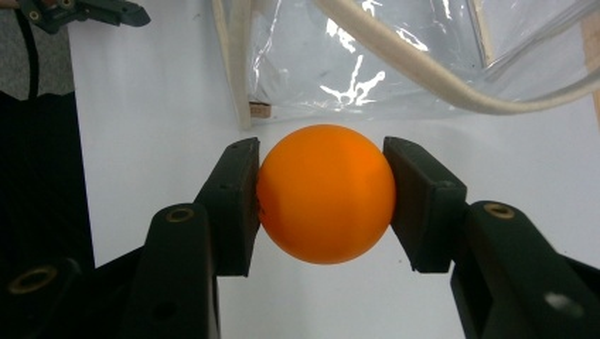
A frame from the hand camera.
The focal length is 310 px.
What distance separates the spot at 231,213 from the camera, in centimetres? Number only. 7.6
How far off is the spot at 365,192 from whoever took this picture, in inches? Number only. 3.4
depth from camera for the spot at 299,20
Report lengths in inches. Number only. 11.9
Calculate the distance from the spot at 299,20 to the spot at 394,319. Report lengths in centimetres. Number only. 30.2
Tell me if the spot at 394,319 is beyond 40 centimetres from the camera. No
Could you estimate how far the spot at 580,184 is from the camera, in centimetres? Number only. 28.7
